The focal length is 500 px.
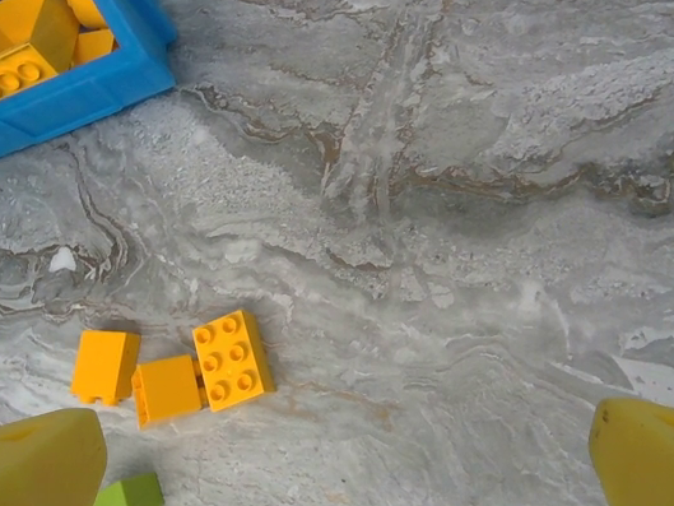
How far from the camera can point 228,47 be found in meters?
0.360

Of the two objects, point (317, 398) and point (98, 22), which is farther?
point (98, 22)

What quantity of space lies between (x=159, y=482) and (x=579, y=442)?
0.739ft

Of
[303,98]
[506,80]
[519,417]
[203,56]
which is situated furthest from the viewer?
[203,56]

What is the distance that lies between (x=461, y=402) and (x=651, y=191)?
5.97 inches

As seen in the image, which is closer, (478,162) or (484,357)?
(484,357)

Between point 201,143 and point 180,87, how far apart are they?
0.176ft

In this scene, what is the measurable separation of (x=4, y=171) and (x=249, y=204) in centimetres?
21.0

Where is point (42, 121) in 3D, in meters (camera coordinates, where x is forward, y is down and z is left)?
(0.331, -0.088, 0.198)

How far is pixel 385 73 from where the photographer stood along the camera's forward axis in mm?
322

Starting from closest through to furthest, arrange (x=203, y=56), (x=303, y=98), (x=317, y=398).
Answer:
(x=317, y=398) → (x=303, y=98) → (x=203, y=56)

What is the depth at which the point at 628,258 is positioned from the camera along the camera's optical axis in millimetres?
257

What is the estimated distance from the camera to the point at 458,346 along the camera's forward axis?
0.872 ft

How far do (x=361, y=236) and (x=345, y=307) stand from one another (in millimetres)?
43

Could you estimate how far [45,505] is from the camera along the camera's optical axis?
79 millimetres

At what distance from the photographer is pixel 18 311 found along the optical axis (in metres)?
0.340

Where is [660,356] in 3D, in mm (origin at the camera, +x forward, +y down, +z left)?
(241, 51, -158)

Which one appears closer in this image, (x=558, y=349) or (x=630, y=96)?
(x=558, y=349)

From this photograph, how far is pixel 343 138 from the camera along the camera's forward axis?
0.317m

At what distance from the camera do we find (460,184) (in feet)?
0.950

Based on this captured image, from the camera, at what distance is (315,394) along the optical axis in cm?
27.7

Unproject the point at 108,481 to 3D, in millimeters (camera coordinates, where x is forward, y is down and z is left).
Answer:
(292, 133, 133)

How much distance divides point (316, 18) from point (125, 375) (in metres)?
0.269
